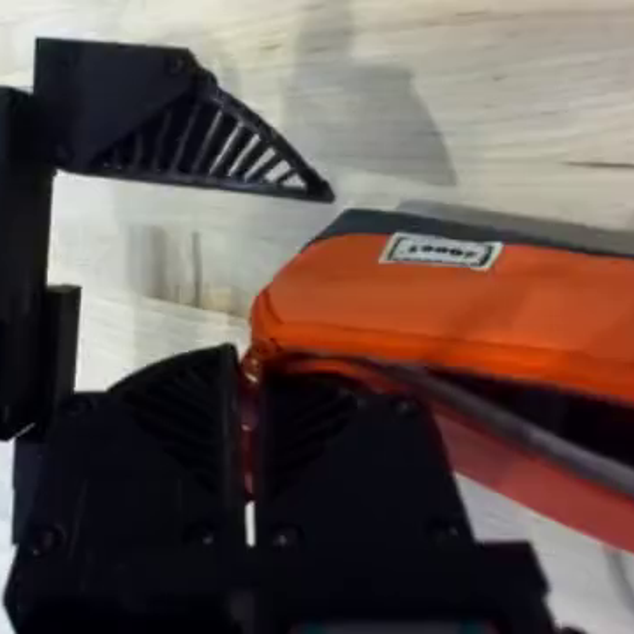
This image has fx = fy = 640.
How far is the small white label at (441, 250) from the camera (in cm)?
21.5
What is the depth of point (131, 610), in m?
0.096
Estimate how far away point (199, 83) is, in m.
0.202
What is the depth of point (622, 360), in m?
0.180
